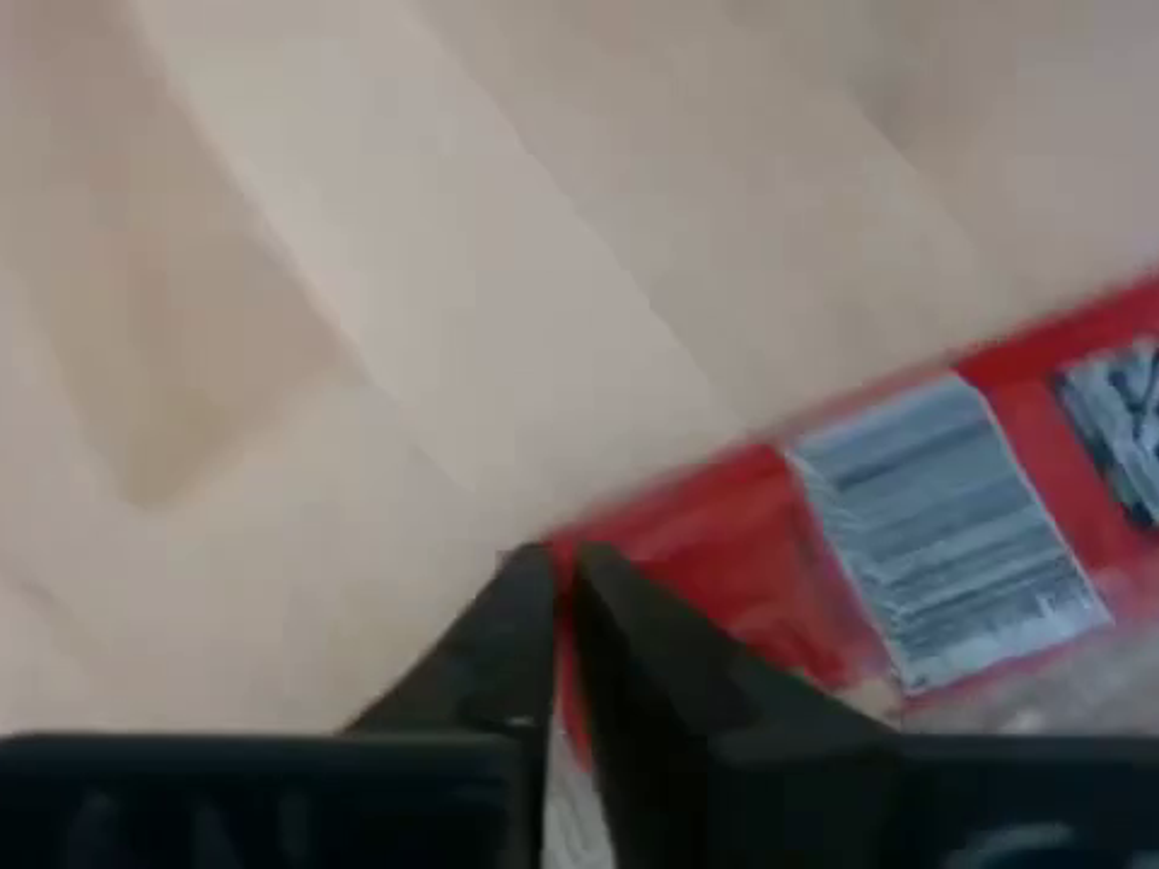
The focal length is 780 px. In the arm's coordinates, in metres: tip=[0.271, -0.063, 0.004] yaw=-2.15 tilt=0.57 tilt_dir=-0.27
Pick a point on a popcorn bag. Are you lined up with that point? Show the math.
Popcorn bag: at (967, 546)
Where the gripper would land: (563, 570)
Offset right in the image ≈ 0.056 m
Offset up in the image ≈ 0.003 m
Image right, in the arm's axes = (cos(yaw), sin(yaw)) = (cos(-2.15), sin(-2.15)) = (-0.547, -0.837)
Image up, in the arm's axes = (-sin(yaw), cos(yaw)) = (0.837, -0.547)
Move = offset right × image right + offset up × image up = 0.056 × (-0.547, -0.837) + 0.003 × (0.837, -0.547) = (-0.028, -0.049) m
Goal = tip + move = (0.271, -0.063) + (-0.028, -0.049) = (0.243, -0.112) m
Length of the move = √((-0.028)² + (-0.049)²) = 0.056 m
Lined up (within 0.02 m)? 0.056 ≥ 0.02, so no
